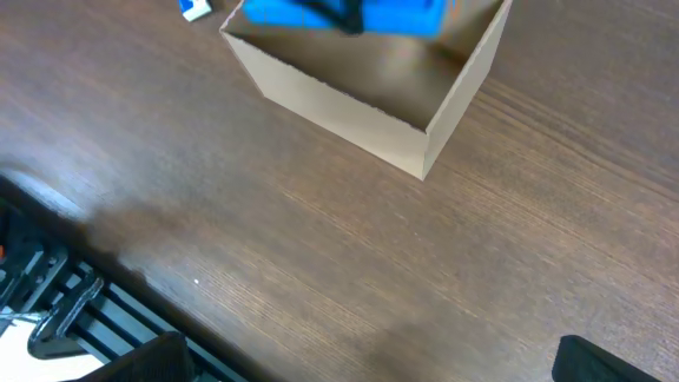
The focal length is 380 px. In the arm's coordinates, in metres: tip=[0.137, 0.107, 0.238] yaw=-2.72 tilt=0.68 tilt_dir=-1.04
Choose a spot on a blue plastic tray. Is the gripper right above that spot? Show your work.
Blue plastic tray: pixel (394, 17)
Spot straight below the gripper: (400, 319)
Offset right in the image ~ 0.002 m
Offset up in the image ~ 0.189 m
Image right, in the arm's axes = (cos(yaw), sin(yaw)) = (cos(-2.72), sin(-2.72)) = (-0.912, -0.409)
Image up, in the arm's axes = (-sin(yaw), cos(yaw)) = (0.409, -0.912)
Move = offset right * image right + offset up * image up = 0.002 * (-0.912, -0.409) + 0.189 * (0.409, -0.912) = (0.075, -0.173) m
Target = tip + move = (0.137, 0.107) + (0.075, -0.173) = (0.212, -0.066) m
Distance to move = sqrt(0.075**2 + (-0.173)**2) = 0.189 m
Lined up (within 0.02 m)? 0.189 >= 0.02, so no
